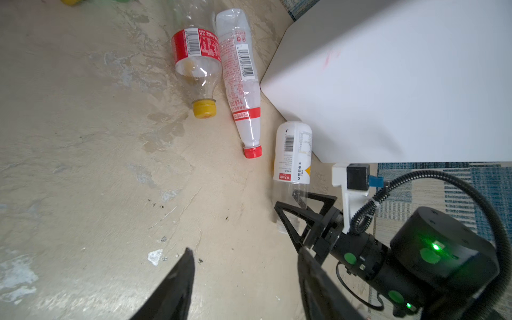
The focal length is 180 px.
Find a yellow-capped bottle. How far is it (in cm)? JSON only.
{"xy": [198, 60], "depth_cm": 21.4}
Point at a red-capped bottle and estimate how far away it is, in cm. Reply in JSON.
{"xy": [241, 82], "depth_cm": 26.2}
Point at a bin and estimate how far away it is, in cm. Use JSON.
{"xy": [388, 82], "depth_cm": 23.0}
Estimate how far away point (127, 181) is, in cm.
20.7
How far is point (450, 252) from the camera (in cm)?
18.1
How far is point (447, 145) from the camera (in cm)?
26.5
